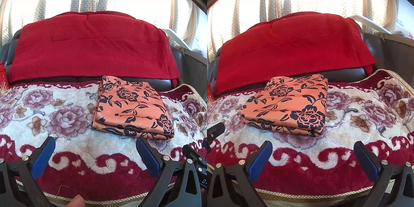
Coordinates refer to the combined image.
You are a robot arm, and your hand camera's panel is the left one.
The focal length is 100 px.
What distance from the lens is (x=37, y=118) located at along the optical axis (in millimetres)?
289

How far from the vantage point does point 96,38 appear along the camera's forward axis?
0.544 m

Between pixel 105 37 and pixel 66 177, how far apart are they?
731mm

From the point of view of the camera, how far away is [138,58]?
0.584 meters

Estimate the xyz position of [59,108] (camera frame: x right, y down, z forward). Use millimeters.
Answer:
(-168, 17, 353)

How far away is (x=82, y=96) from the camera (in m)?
0.410

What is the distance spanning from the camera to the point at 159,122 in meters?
0.248

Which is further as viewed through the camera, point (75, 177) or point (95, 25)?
point (95, 25)

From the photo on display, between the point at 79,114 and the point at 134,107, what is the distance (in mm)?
185

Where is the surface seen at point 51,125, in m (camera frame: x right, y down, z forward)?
(-0.173, 0.070, 0.285)

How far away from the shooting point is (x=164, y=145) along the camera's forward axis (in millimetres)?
247

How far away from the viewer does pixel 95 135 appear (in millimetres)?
257

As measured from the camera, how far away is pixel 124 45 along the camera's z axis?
0.564 m

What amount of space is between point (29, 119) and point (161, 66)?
0.829 meters

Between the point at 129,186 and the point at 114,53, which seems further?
the point at 114,53

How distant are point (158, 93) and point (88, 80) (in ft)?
1.516

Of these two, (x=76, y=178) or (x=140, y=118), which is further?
(x=140, y=118)
